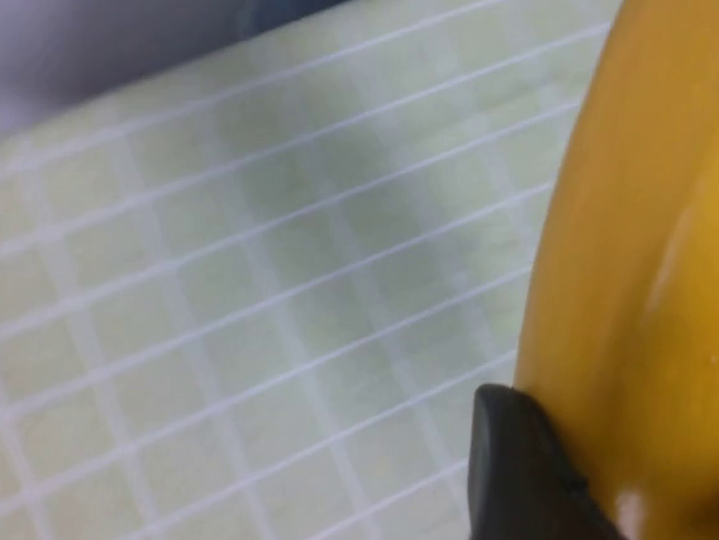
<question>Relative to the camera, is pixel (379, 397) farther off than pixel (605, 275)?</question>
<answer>Yes</answer>
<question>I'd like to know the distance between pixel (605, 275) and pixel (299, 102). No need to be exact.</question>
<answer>37 cm</answer>
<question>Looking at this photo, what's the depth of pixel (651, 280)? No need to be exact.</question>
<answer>9 cm</answer>
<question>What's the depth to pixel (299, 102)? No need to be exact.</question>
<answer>45 cm</answer>
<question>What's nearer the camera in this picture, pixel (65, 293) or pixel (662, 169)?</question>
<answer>Pixel (662, 169)</answer>
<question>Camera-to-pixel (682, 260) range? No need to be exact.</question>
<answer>9 cm</answer>
